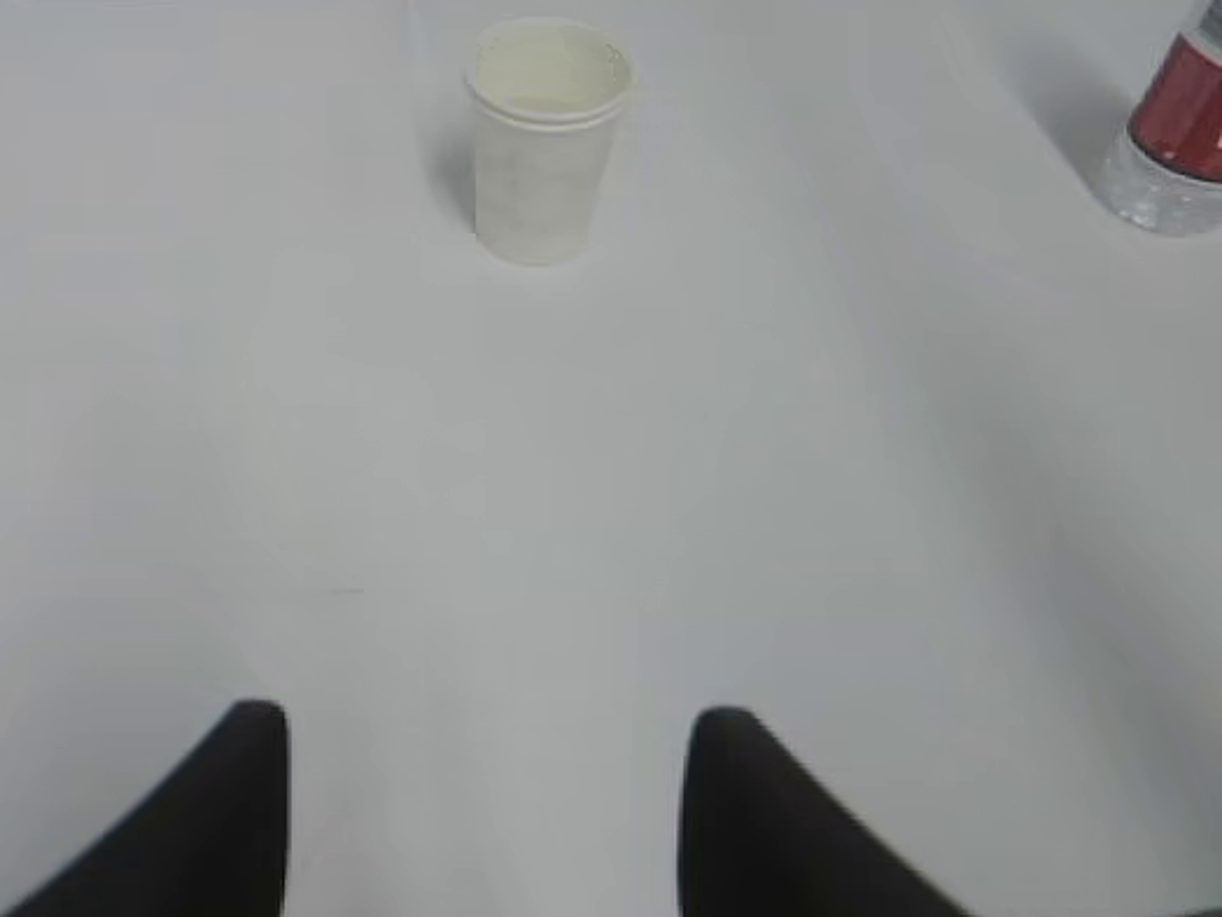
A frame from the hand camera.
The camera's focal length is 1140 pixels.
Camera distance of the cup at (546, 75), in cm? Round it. 51 centimetres
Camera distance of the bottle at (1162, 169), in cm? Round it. 52 centimetres
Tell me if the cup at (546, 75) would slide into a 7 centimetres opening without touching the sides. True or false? True
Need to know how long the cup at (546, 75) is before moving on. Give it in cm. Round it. 10 centimetres
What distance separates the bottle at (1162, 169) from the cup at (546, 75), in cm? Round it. 28 centimetres
